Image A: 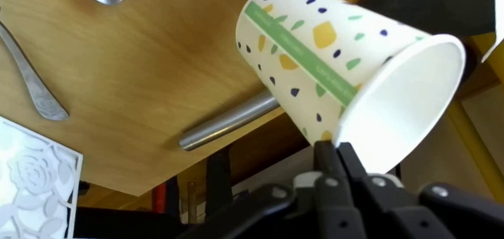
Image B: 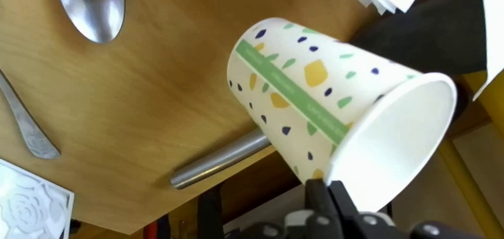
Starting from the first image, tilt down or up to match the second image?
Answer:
up
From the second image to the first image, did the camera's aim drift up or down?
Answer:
down
